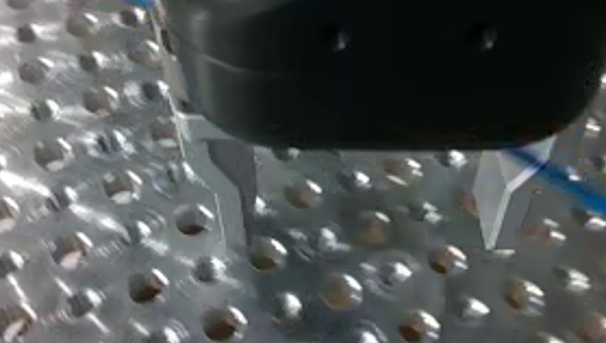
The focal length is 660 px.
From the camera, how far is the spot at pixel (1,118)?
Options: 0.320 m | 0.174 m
0.174 m
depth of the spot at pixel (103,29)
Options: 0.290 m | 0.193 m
0.193 m
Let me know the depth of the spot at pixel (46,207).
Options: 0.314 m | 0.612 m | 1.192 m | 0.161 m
0.161 m
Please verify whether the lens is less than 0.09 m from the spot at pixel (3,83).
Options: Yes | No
No
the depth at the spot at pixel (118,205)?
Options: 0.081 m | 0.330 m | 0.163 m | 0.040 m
0.163 m
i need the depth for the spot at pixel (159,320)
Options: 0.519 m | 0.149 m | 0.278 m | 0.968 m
0.149 m
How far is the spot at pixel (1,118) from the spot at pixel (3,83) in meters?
0.012 m.
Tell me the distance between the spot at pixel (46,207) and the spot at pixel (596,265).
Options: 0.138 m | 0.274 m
0.138 m
